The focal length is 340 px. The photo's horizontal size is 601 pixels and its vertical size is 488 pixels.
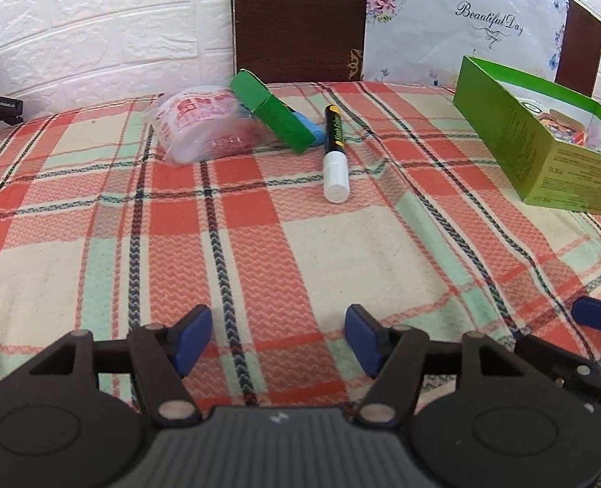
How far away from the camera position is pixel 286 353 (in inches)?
5.89

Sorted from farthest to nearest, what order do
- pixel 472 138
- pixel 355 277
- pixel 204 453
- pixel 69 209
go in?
pixel 472 138 → pixel 69 209 → pixel 355 277 → pixel 204 453

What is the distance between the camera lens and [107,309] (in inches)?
6.08

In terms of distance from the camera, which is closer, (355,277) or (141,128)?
(355,277)

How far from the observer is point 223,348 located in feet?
0.487

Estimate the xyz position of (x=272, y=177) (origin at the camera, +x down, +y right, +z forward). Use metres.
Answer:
(-0.048, -0.020, 0.242)

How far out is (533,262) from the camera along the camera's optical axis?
0.196 metres

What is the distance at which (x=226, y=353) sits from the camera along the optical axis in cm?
14.7

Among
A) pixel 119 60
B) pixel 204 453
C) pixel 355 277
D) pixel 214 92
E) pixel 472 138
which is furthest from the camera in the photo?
pixel 119 60

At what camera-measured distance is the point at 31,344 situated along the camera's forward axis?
13.0cm

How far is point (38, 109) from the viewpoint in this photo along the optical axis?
0.345m

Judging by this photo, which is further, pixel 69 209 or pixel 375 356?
pixel 69 209

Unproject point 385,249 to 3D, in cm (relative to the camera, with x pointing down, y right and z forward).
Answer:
(0.3, 5.1, 19.8)

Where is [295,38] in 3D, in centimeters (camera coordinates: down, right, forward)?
(-26.1, -0.3, 37.8)

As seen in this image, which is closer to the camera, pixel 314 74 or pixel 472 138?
pixel 472 138

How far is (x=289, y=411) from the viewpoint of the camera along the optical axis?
6.2 cm

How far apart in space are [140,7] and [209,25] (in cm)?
9.5

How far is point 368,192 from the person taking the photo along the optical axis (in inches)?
9.25

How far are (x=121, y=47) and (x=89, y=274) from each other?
33.4cm

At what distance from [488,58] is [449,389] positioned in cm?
54.9

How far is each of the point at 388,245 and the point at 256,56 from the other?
0.321m

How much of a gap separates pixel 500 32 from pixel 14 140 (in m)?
0.728

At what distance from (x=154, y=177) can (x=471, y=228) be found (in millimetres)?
230
